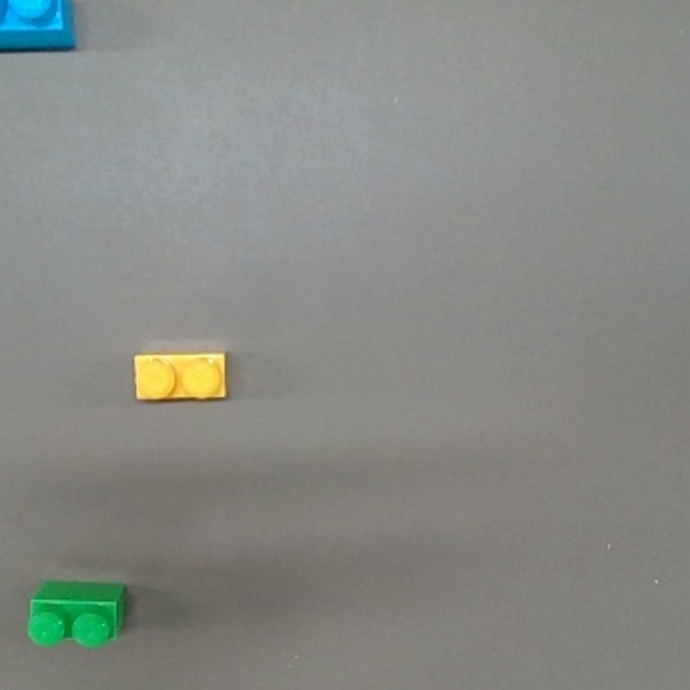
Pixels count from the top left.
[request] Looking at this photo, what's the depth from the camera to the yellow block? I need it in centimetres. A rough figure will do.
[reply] The camera is 54 centimetres from the yellow block.
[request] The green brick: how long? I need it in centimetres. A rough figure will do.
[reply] Around 7 centimetres, longest side.
